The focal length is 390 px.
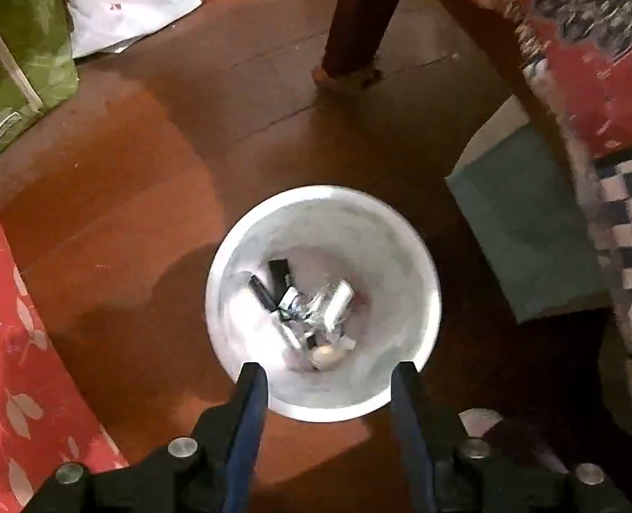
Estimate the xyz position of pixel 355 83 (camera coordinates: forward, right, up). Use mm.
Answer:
(541, 57, 258)

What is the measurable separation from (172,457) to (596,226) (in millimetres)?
243

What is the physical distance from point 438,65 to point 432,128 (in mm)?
133

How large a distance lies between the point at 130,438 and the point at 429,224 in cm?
50.2

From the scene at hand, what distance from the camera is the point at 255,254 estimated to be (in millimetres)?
396

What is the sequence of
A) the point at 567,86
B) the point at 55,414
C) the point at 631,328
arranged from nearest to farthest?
the point at 567,86
the point at 631,328
the point at 55,414

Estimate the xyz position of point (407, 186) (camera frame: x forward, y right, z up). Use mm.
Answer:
(537, 128, 99)

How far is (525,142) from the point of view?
0.383m

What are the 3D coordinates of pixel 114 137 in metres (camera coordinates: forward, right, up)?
(0.492, -0.290, 0.173)

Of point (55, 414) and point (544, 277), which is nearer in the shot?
point (55, 414)

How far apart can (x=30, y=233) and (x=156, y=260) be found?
0.212m

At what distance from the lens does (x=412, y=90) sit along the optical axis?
1.858ft

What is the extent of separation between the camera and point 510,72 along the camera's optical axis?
0.215 meters

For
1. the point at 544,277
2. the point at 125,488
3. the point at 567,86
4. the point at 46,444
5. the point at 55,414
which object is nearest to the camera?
the point at 125,488

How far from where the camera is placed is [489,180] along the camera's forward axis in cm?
46.4

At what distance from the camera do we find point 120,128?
496 millimetres

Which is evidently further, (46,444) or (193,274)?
(193,274)

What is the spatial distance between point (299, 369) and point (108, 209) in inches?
13.02

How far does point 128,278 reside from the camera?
466 millimetres

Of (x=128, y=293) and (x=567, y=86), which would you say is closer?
(x=567, y=86)

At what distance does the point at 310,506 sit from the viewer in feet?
1.464

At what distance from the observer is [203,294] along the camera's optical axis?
1.562 feet

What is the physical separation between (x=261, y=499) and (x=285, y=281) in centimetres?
29.3
